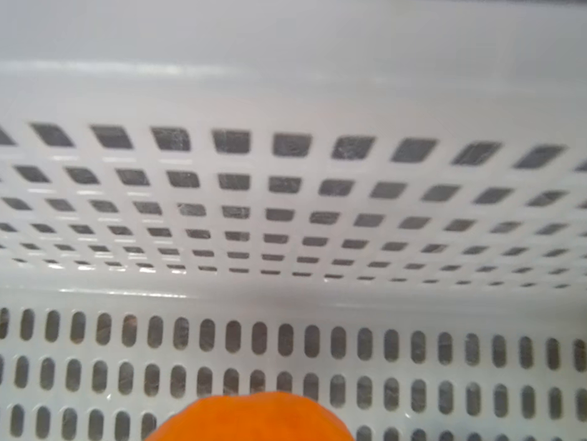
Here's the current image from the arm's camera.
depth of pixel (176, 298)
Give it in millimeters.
roughly 151 millimeters
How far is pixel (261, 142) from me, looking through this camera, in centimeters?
roughly 7.1 centimeters
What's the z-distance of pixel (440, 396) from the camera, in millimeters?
roughly 160 millimeters
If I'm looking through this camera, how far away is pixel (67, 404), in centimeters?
roughly 14.1 centimeters
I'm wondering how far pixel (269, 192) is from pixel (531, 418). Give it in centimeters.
roughly 13.4 centimeters
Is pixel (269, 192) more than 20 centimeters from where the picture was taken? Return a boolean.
false
